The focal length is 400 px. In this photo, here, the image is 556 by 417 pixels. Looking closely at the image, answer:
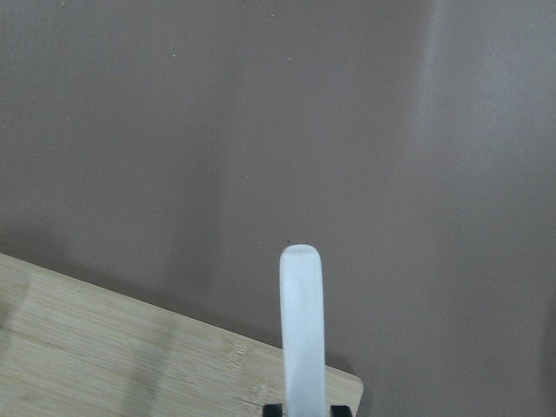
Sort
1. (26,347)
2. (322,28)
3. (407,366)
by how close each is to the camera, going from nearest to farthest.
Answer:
(26,347), (407,366), (322,28)

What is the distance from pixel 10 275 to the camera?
0.243m

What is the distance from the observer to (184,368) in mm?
246

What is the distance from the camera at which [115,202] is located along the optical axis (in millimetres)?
270

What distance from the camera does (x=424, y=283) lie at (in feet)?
0.936

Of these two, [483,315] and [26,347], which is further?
[483,315]

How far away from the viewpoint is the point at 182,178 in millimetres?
277

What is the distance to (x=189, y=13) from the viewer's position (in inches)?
11.47

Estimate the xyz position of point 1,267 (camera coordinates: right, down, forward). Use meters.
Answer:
(-0.167, 0.034, 0.243)

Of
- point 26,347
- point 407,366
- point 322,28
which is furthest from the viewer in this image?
point 322,28

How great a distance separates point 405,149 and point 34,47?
0.887 feet

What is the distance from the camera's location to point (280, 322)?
0.272 metres

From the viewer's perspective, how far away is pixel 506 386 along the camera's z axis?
28.3 centimetres

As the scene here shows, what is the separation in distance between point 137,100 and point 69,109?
0.046 m

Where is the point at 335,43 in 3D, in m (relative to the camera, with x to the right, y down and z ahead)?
(0.043, -0.125, 0.300)

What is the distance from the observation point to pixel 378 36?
11.95 inches

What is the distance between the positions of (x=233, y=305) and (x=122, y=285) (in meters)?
0.074

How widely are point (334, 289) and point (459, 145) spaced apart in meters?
0.142

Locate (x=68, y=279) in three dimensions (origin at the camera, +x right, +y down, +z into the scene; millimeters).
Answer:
(-129, 42, 248)

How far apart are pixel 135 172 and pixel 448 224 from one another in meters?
0.223

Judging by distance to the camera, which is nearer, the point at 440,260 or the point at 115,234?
the point at 115,234

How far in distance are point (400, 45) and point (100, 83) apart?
219 mm

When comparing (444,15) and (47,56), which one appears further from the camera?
(444,15)
